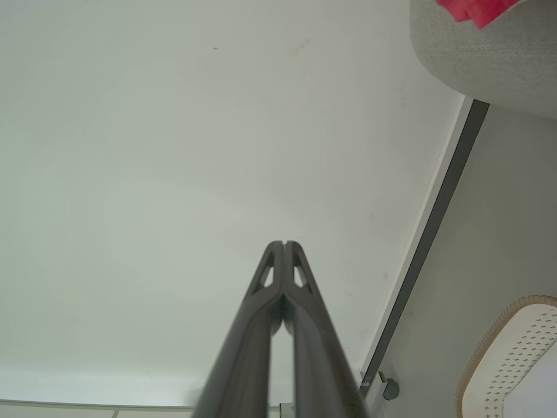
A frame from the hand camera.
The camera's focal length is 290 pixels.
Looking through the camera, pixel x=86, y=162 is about 64.0cm away.
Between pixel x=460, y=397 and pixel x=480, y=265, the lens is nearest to pixel x=460, y=397.
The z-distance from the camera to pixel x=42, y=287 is 78.5cm.
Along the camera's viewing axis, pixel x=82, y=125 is 60.7cm out.
